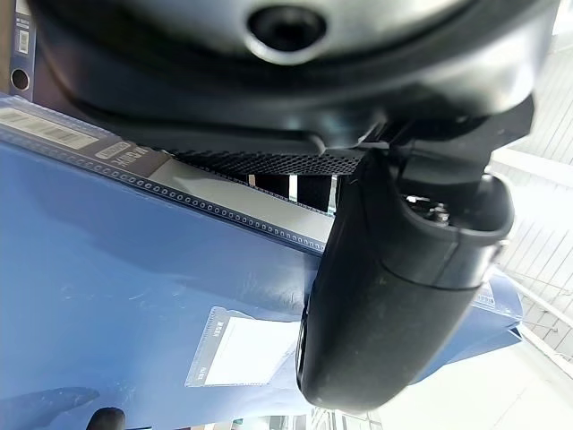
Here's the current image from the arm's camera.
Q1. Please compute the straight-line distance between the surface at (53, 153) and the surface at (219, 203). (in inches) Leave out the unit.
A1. 1.9

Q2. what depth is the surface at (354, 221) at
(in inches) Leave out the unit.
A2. 2.7

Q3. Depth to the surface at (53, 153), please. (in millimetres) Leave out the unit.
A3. 79

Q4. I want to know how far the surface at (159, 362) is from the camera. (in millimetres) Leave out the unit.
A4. 125

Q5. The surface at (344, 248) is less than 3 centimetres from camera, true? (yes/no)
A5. No.

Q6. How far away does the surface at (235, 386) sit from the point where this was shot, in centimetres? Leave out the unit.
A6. 13.8

